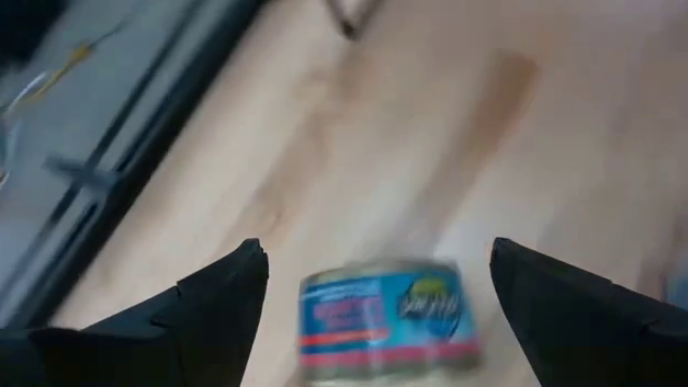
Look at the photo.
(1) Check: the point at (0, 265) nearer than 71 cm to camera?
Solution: Yes
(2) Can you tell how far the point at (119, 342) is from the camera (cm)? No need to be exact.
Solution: 5 cm
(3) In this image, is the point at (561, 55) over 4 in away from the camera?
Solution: Yes
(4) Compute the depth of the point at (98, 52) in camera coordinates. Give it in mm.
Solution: 366 mm
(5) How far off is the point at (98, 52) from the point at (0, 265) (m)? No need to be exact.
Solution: 0.22 m
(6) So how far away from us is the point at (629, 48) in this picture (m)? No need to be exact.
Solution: 0.21 m
